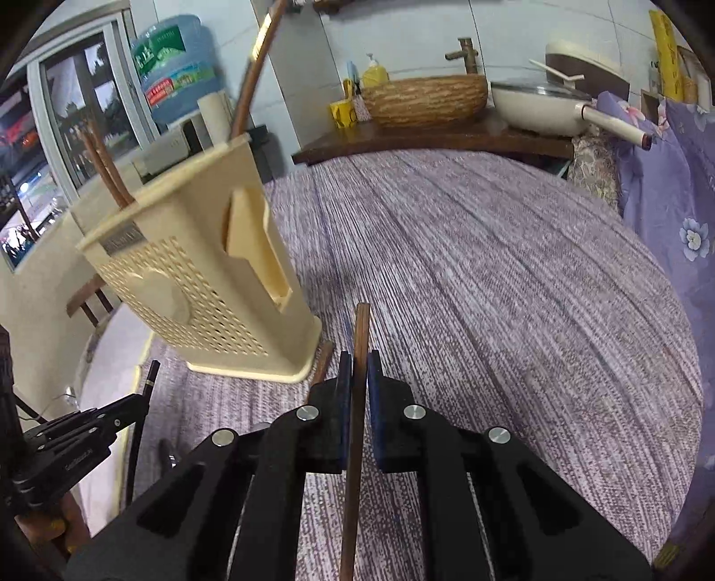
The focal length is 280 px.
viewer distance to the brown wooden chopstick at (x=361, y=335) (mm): 136
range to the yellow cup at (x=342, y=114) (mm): 871
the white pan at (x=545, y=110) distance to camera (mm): 400
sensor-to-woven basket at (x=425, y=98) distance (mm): 538
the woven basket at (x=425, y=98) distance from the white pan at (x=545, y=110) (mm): 294
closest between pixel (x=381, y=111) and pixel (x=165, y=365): pixel (x=165, y=365)
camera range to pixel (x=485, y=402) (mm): 145
